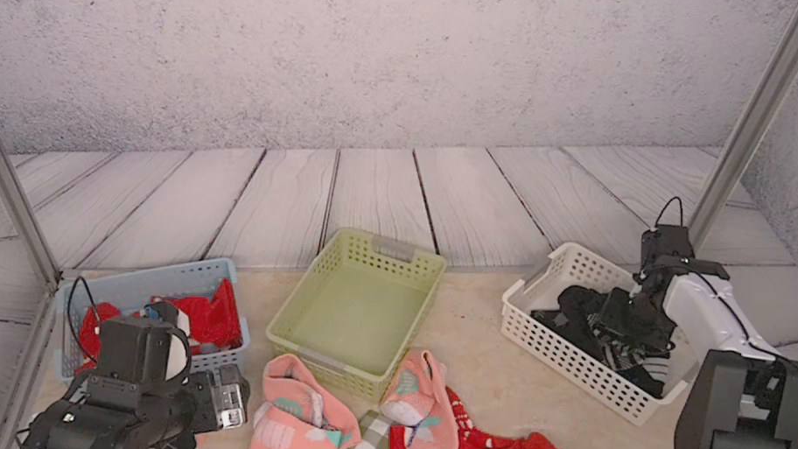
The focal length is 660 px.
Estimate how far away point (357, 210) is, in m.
1.177
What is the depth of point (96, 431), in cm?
53.3
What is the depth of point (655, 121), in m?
1.047
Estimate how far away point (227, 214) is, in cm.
118.5
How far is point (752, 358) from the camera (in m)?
0.641
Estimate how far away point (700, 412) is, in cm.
63.9
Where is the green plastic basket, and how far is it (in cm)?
(353, 304), 119.6 cm
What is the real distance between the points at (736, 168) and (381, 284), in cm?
60.9
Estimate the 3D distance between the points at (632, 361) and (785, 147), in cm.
38.5
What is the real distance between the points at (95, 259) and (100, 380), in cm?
73.1
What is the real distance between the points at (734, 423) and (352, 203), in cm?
70.5
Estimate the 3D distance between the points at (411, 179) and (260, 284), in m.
0.336
